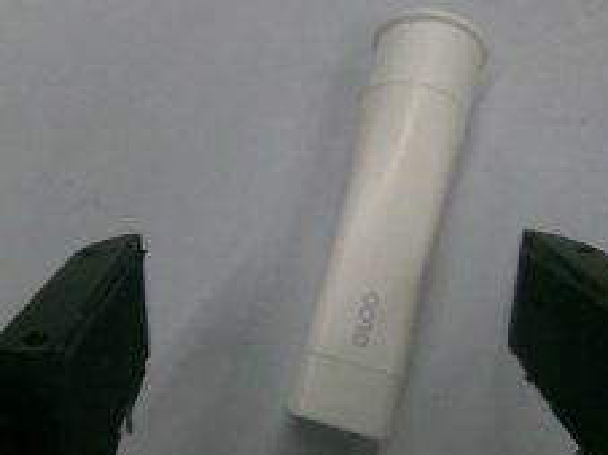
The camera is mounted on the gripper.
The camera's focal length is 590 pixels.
The span of the white plastic tube along its longest direction is 8.8 cm.
Measured across, the white plastic tube comes to 1.9 cm.
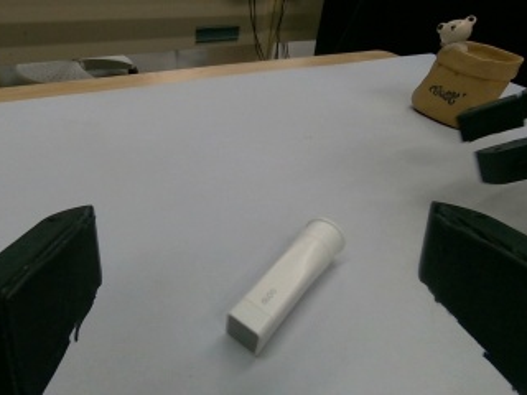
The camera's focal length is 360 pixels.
Measured across, the white tube comes to 1.9 cm.
